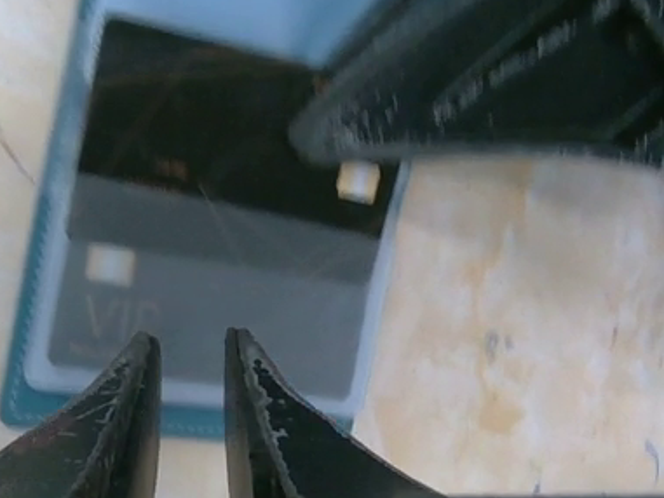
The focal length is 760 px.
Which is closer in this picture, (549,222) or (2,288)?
(2,288)

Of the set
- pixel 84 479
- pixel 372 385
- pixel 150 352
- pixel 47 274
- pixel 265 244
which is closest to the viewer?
pixel 84 479

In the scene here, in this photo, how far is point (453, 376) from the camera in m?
0.253

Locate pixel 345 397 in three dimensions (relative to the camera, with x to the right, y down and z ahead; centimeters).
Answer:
(0.3, 4.2, 21.8)

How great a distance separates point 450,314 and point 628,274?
3.07 inches

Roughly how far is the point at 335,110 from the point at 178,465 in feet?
0.350

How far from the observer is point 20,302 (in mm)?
177

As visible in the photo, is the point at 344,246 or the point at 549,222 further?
the point at 549,222

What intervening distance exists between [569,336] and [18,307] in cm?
18.7

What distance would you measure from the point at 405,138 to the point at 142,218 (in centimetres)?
6.6

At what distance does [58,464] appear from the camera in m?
0.080

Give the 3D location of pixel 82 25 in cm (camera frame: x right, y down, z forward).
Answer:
(-6.0, -5.4, 17.4)

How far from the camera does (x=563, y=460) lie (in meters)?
0.286

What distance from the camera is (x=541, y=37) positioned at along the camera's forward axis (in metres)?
0.178

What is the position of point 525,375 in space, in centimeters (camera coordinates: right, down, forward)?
(6.4, 4.3, 26.9)

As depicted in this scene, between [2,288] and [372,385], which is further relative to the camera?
[372,385]

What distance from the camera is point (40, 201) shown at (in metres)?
0.176

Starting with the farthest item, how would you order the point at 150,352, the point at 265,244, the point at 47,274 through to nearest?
1. the point at 265,244
2. the point at 47,274
3. the point at 150,352

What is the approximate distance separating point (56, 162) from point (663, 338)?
0.764 ft

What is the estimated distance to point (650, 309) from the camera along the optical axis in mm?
295

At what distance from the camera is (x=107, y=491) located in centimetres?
7.4

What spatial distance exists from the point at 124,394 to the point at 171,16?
0.338ft

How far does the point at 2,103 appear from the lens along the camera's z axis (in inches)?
6.62
